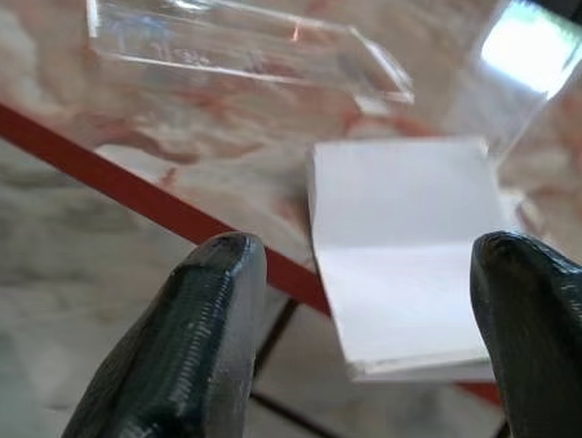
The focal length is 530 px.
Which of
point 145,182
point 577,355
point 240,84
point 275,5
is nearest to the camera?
point 577,355

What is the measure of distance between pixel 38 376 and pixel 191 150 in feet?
2.619

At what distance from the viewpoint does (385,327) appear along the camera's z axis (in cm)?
19.1

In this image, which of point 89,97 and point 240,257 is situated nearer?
point 240,257

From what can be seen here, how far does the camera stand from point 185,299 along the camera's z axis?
0.228ft

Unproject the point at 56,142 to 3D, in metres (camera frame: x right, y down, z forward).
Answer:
(-0.097, -0.031, 0.219)

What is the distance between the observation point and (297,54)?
0.343m

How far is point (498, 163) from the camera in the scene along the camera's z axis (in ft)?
1.057

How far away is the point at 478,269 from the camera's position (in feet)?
0.313

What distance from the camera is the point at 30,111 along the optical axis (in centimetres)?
22.2

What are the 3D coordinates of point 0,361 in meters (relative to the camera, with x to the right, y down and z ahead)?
(-0.474, 0.232, 0.877)

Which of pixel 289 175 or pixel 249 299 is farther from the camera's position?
pixel 289 175

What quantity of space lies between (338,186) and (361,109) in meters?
0.101

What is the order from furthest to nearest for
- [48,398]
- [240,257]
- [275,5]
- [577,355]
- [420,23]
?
1. [48,398]
2. [420,23]
3. [275,5]
4. [240,257]
5. [577,355]

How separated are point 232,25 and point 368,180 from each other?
0.557ft

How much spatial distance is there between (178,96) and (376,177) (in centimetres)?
10.8

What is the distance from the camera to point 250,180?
0.231 metres

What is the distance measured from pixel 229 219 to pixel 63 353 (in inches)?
32.39

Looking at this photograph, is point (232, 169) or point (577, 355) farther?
point (232, 169)

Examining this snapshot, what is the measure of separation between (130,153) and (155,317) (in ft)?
0.547

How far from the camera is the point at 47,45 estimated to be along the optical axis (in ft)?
0.857

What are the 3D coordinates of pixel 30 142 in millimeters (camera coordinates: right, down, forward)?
(-109, -32, 223)

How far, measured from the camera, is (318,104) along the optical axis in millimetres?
303
